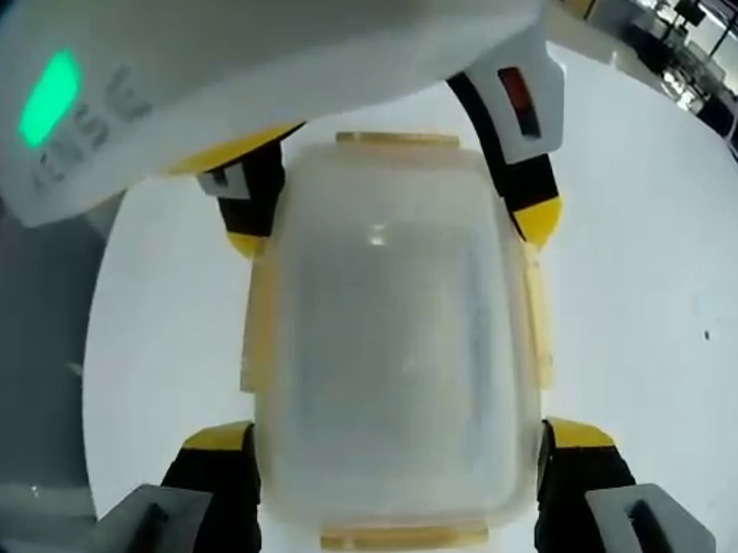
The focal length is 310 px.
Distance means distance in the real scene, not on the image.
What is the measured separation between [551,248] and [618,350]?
0.096 metres

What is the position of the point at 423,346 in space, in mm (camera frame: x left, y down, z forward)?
(-26, 33, 141)

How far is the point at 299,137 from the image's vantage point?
0.776 feet

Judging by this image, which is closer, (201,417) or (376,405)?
(376,405)

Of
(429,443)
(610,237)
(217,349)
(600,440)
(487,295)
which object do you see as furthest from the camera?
(610,237)

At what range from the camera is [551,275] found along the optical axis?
0.190m

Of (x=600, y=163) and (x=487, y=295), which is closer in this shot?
(x=487, y=295)

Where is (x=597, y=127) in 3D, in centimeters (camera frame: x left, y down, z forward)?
(-26.6, -18.1, 25.7)

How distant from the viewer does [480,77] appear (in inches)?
2.25

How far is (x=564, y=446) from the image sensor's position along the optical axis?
0.230 feet

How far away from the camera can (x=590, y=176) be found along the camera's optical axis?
8.90 inches

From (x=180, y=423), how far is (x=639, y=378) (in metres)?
0.335

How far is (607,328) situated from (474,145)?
184 mm

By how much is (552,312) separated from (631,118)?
373 millimetres

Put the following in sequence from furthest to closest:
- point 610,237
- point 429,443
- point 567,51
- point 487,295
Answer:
point 567,51
point 610,237
point 487,295
point 429,443

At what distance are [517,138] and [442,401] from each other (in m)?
0.114

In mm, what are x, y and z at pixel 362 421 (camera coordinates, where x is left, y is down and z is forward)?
(4, 67, 130)

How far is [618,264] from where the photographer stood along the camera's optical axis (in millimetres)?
193

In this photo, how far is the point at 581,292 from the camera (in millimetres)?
185

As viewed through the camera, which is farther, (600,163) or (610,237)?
(600,163)

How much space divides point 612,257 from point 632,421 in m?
0.136

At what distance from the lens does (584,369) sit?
165 millimetres

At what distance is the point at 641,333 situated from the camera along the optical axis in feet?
0.562
